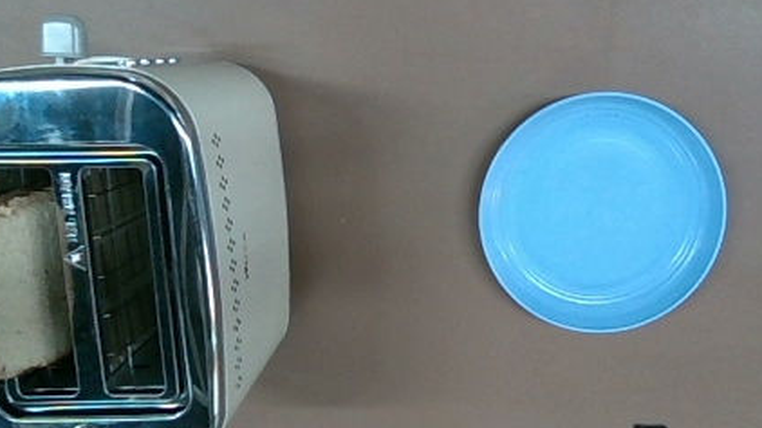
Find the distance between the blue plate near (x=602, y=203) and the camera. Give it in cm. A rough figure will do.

Roughly 58 cm

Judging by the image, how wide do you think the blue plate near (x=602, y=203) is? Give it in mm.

Roughly 199 mm

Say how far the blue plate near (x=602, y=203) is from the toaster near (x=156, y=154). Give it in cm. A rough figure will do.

Roughly 34 cm

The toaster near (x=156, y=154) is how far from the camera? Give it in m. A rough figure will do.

Roughly 0.39 m

